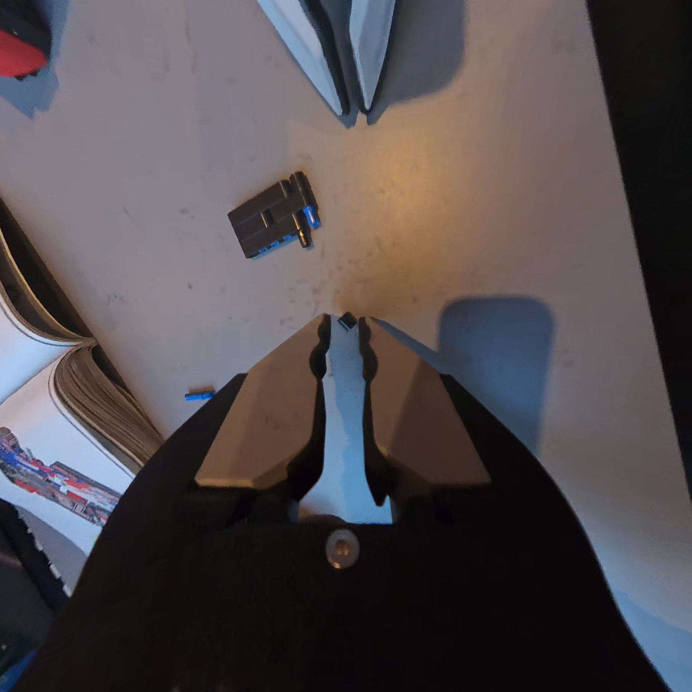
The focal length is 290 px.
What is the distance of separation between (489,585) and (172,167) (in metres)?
0.217

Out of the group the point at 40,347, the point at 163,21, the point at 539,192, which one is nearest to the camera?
the point at 539,192

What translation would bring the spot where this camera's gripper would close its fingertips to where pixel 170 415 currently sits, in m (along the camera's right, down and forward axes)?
(-0.132, 0.067, 0.066)

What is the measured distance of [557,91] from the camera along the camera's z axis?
0.109m

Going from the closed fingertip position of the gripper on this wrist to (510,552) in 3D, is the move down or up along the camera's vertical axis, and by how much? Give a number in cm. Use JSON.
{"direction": "down", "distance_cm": 5.2}

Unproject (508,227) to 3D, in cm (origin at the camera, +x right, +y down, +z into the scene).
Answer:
(7.0, -5.1, 12.5)

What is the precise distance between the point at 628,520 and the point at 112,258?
332 mm

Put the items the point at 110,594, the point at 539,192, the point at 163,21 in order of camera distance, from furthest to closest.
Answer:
the point at 163,21 > the point at 539,192 > the point at 110,594

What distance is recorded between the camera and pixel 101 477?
8.48 inches

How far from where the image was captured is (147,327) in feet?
0.658

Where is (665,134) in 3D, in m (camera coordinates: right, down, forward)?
(0.114, -0.075, 0.103)

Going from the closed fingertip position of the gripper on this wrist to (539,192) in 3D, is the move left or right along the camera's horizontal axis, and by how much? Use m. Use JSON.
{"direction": "right", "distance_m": 0.079}

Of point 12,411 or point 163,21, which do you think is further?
point 12,411

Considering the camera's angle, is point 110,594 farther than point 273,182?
No

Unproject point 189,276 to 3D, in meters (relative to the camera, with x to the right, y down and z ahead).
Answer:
(-0.097, -0.043, 0.179)

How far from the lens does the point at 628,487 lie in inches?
5.48

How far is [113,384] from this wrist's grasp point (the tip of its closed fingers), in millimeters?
189

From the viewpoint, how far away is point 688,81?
0.321 ft

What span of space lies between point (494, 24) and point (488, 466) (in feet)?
0.509

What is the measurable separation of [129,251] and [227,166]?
9.1 cm

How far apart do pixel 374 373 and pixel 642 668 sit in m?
0.076

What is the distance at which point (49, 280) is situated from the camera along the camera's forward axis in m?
0.216

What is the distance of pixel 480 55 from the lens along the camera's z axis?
0.367ft

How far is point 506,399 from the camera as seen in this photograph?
0.145 meters

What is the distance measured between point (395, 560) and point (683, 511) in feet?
0.581

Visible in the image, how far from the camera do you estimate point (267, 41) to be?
0.132 m

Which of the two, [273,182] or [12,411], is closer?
[273,182]
